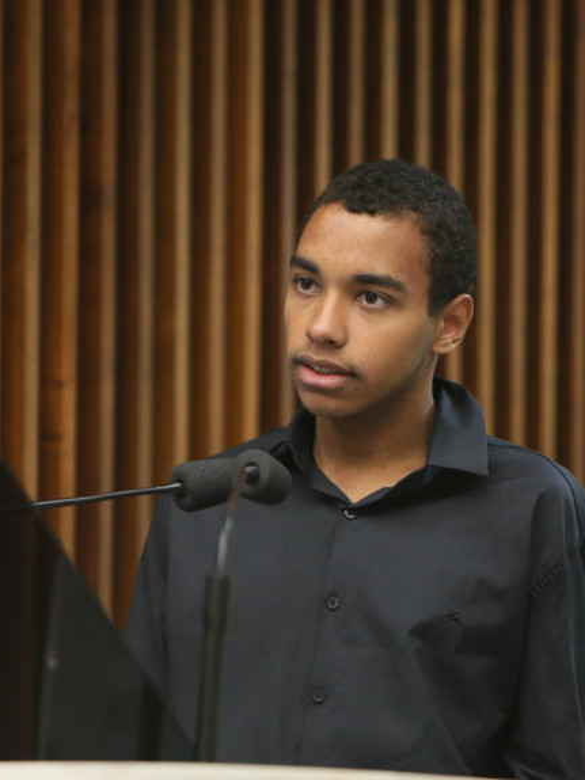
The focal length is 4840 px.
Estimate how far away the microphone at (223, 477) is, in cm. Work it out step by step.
Edges: (171, 482), (289, 472)
True span across the line of sight ≈ 8.8 cm
Span in the image = √((289 − 171)² + (482 − 472)²) = 118 px
Distance from the camera = focal length × true span ÷ span in the image = 4840 × 8.8 ÷ 118 = 360.9 cm
